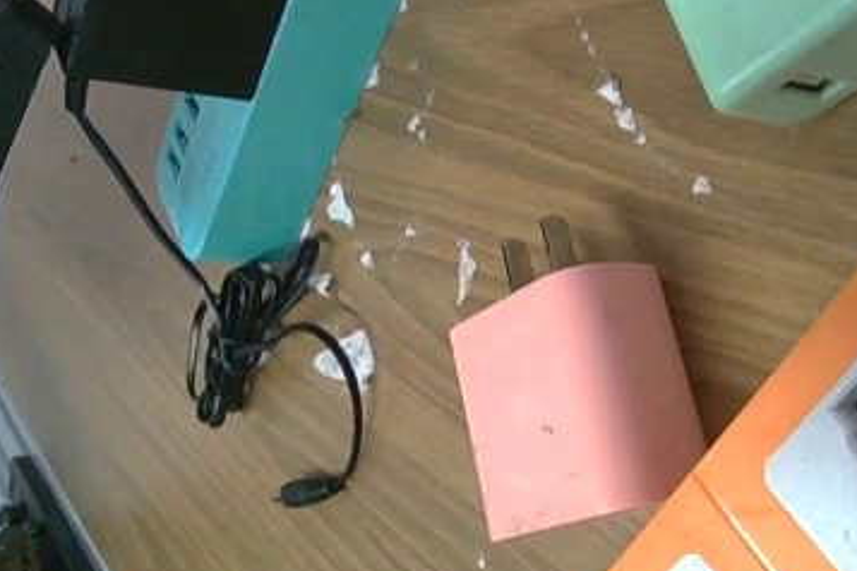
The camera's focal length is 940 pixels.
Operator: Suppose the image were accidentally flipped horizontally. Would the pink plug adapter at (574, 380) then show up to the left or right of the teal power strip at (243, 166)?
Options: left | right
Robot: left
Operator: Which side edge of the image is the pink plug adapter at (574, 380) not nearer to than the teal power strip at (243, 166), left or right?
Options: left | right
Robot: left
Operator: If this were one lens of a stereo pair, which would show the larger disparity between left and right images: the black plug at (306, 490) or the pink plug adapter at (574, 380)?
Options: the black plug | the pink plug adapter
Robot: the pink plug adapter
